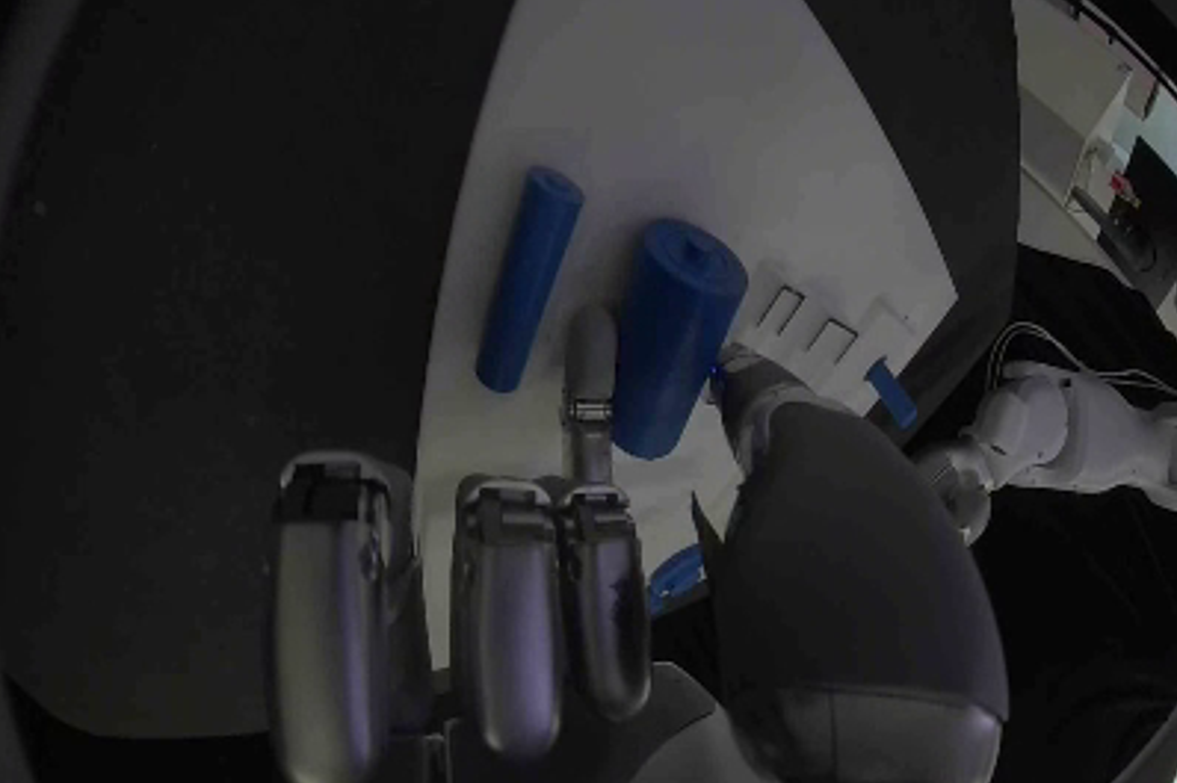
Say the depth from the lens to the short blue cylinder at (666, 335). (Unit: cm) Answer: 10.6 cm
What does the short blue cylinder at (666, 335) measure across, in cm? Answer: 3.0 cm
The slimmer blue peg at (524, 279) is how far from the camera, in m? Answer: 0.087 m
